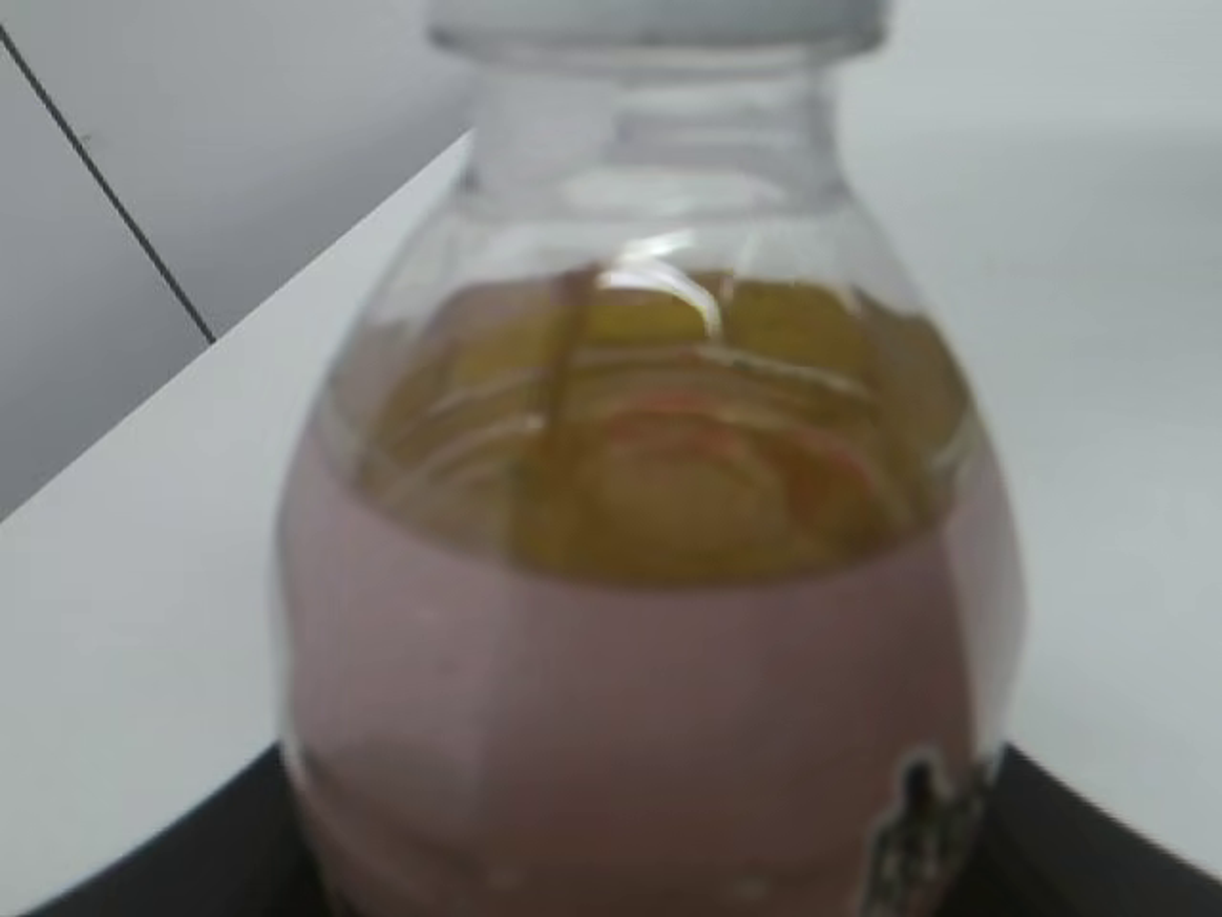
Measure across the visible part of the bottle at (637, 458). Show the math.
Real size: about 26.9 cm
Edge pixels: (296, 458), (995, 458)
Size in the image = 995 - 296 = 699 px
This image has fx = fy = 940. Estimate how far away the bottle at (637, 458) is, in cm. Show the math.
Distance = focal length * real size / size in the image = 940 * 26.9 / 699 = 36.2 cm
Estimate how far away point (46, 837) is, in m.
0.28
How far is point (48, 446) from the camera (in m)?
0.49
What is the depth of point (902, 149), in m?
0.44
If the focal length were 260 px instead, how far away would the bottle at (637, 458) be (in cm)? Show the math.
Distance = focal length * real size / size in the image = 260 * 26.9 / 699 = 10.0 cm
